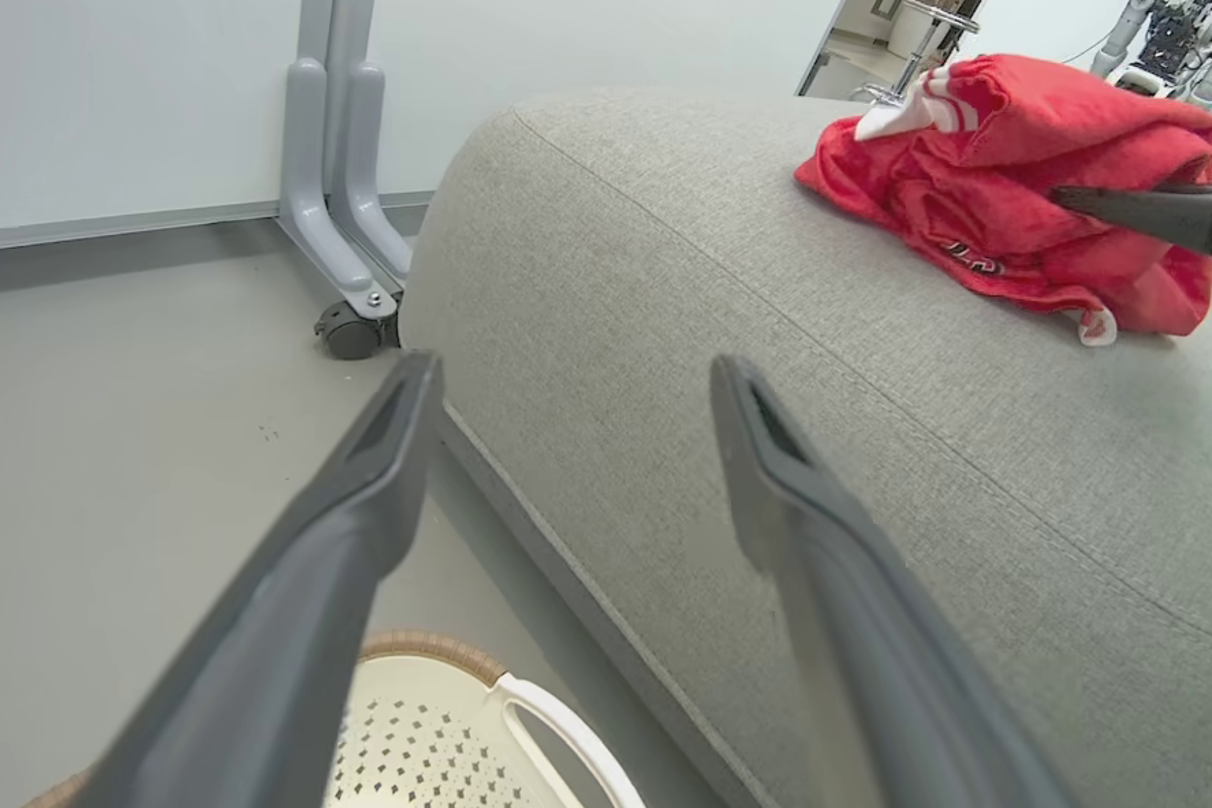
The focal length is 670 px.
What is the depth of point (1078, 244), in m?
0.344
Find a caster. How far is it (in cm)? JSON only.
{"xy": [353, 326], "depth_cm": 67.5}
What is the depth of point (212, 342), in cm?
64.8
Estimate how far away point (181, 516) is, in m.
0.507
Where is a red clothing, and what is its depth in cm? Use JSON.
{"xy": [1021, 181], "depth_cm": 33.7}
